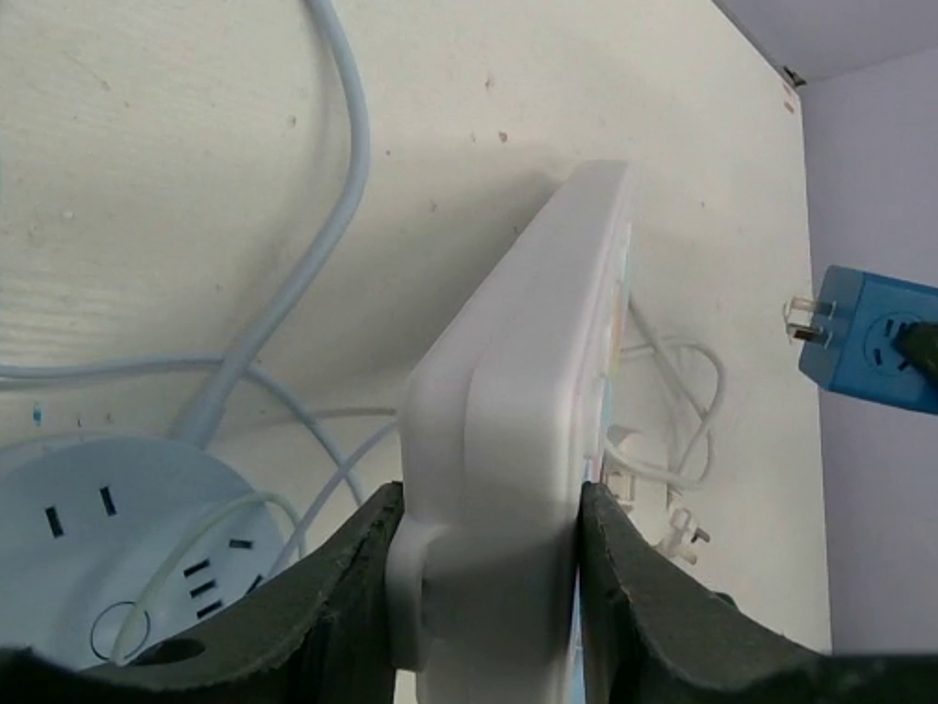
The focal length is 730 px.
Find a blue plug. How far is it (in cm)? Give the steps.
Position in the image: (864, 311)
Opposite edges: (868, 400), (895, 279)
Apparent size = √((895 - 868)² + (400 - 279)²) = 124 px
True size ≈ 5.8 cm
Depth = focal length × true size / apparent size = 730 × 5.8 / 124 = 34.1 cm
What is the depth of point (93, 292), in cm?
20.9
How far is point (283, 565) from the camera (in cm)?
22.3
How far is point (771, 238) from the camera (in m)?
0.695
